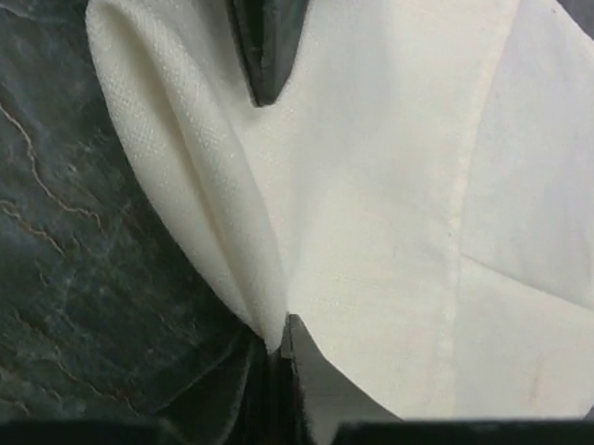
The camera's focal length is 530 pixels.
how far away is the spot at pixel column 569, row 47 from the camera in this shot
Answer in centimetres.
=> 30.6 centimetres
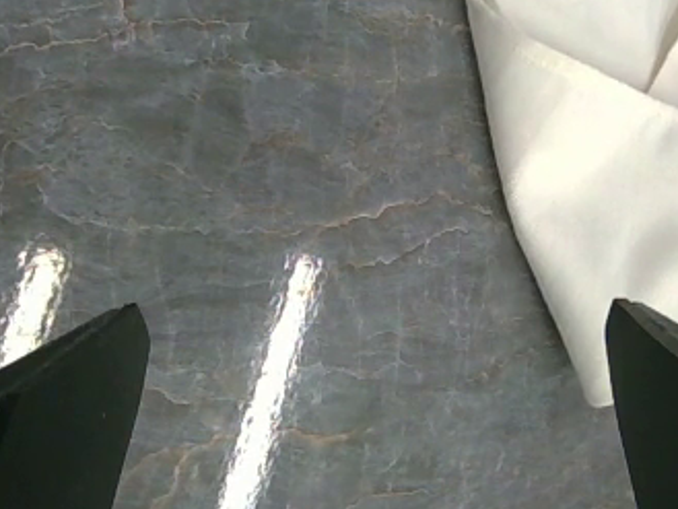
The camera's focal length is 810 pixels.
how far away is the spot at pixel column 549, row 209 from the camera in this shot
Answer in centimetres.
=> 38.7 centimetres
